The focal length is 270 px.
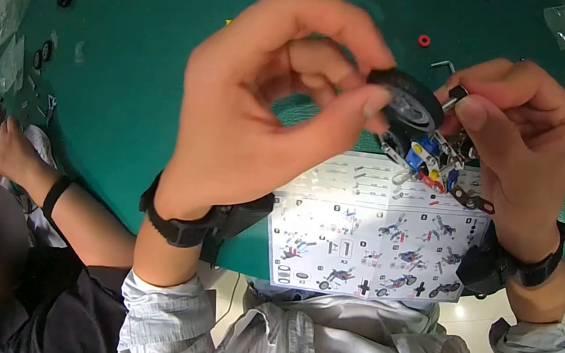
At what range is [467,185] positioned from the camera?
150 mm

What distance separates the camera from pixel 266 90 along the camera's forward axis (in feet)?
0.470

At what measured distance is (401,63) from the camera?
19.1cm

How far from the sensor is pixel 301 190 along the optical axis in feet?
0.843

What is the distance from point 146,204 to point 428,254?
0.263m

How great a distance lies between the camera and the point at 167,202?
0.169 m

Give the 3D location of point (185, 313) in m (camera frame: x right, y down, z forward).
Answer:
(-0.116, 0.156, 0.269)

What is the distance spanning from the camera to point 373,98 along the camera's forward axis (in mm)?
106

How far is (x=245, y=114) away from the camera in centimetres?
11.1

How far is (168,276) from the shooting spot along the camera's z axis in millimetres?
262

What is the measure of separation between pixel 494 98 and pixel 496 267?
0.511ft

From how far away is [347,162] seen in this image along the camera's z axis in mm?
235

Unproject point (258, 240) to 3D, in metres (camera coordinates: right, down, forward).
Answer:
(-0.027, 0.071, 0.295)

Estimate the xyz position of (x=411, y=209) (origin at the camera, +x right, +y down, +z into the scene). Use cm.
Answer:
(12.0, 3.1, 23.1)
